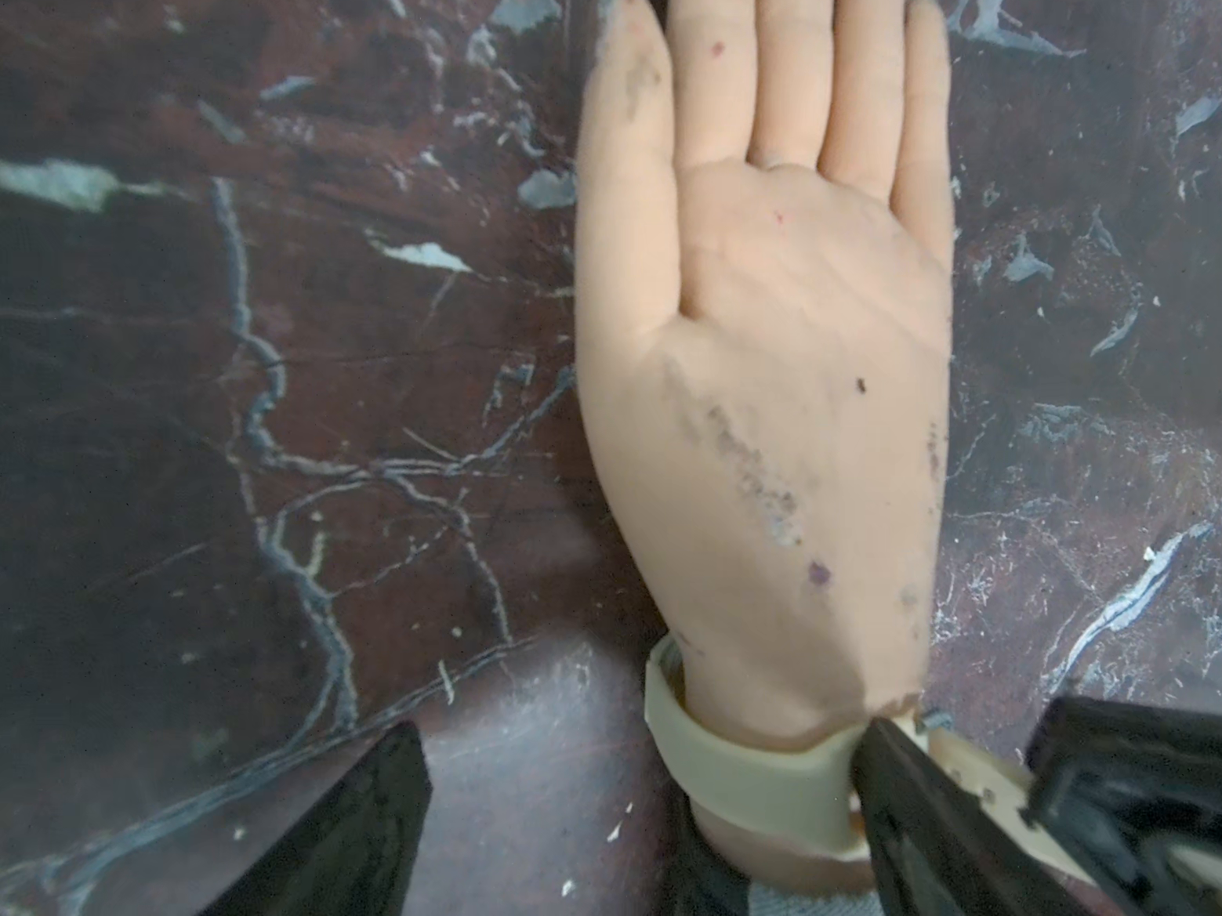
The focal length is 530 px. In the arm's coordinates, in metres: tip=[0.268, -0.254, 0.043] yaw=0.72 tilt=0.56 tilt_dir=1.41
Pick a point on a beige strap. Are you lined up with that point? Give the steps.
Beige strap: pixel (749, 781)
Going straight down, the gripper lands at: (582, 664)
Error right in the image ≈ 0.018 m
Error up in the image ≈ -0.007 m
Image right, in the arm's axes = (cos(yaw), sin(yaw)) = (cos(0.72), sin(0.72)) = (0.752, 0.659)
Image up, in the arm's axes = (-sin(yaw), cos(yaw)) = (-0.659, 0.752)
Move = error right × image right + error up × image up = 0.018 × (0.752, 0.659) + (-0.007) × (-0.659, 0.752) = (0.018, 0.007) m
Target = tip + move = (0.268, -0.254) + (0.018, 0.007) = (0.286, -0.247) m
Length of the move = √(0.018² + 0.007²) = 0.019 m
Lined up (within 0.02 m)? 0.019 < 0.02, so yes
